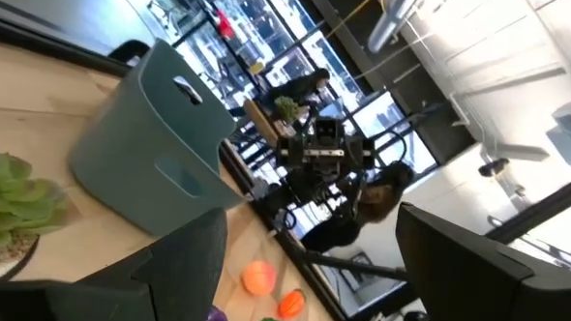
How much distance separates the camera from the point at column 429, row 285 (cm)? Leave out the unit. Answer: 8.6
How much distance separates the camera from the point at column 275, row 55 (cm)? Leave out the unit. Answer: 422.8
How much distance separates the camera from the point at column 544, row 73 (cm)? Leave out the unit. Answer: 280.3
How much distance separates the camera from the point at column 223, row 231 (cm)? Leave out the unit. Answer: 9.8
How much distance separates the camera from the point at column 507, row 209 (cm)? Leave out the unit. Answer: 390.2
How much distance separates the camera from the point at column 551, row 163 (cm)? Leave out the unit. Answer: 321.4
